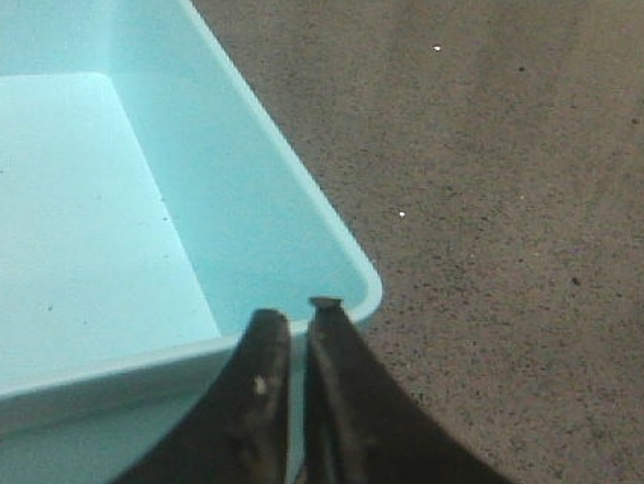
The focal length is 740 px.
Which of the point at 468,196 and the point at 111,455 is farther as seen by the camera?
the point at 468,196

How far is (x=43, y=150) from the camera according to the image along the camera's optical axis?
375 mm

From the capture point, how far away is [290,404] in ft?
0.30

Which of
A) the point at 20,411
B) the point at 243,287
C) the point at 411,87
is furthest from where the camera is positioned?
the point at 411,87

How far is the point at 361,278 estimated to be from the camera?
0.20m

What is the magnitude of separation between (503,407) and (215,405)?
0.832 ft

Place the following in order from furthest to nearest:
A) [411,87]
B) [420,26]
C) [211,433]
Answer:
[420,26], [411,87], [211,433]

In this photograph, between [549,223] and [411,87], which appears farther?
[411,87]

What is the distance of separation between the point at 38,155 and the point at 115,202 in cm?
5.3

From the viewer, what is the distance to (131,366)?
0.544 ft

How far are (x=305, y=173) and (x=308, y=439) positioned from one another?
0.13m

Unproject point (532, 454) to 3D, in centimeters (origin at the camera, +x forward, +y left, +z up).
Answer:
(30.1, -8.1, -8.1)

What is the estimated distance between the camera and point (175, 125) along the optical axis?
333 mm

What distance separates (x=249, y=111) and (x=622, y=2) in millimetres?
614

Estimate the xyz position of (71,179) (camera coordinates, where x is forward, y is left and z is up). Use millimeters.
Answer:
(364, 123, 31)

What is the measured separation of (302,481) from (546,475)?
0.21 metres

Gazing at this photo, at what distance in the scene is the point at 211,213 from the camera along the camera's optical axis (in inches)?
11.91

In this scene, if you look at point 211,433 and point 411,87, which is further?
point 411,87

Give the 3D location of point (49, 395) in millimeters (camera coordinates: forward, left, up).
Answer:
(160, 58, -32)

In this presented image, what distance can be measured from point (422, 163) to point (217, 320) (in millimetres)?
188

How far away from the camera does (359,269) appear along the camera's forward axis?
20.2cm

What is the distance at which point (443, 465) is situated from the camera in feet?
0.24

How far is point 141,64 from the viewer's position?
0.37 m
